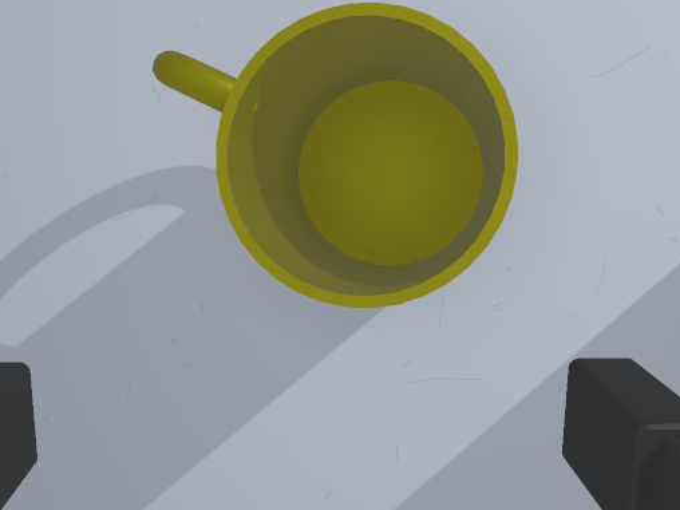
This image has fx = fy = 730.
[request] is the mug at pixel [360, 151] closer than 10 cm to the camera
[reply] No
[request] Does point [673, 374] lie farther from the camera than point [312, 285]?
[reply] Yes
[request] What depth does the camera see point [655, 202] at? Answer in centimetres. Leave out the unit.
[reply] 25.8
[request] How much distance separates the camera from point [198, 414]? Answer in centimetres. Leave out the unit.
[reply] 28.7
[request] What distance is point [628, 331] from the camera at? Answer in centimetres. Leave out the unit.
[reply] 26.2
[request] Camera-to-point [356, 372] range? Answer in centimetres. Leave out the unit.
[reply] 27.7
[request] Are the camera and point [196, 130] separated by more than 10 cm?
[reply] Yes
